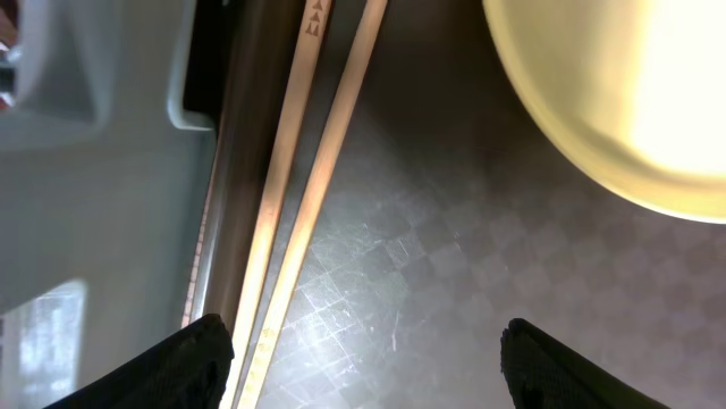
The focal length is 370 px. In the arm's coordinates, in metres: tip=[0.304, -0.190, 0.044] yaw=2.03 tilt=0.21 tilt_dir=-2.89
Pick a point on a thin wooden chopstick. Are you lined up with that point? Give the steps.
Thin wooden chopstick: pixel (354, 73)
Going straight down, the gripper lands at: (358, 256)
Gap right in the picture ≈ -0.001 m
Gap up in the picture ≈ 0.068 m
Picture right, in the arm's axes = (cos(yaw), sin(yaw)) = (cos(2.03), sin(2.03)) = (-0.443, 0.896)
Picture up, in the arm's axes = (-sin(yaw), cos(yaw)) = (-0.896, -0.443)
Move = gap right × picture right + gap up × picture up = -0.001 × (-0.443, 0.896) + 0.068 × (-0.896, -0.443) = (-0.060, -0.031) m
Goal = tip + move = (0.304, -0.190) + (-0.060, -0.031) = (0.244, -0.221) m
Distance to move = √((-0.060)² + (-0.031)²) = 0.068 m
Lined up (within 0.02 m)? 0.068 ≥ 0.02, so no
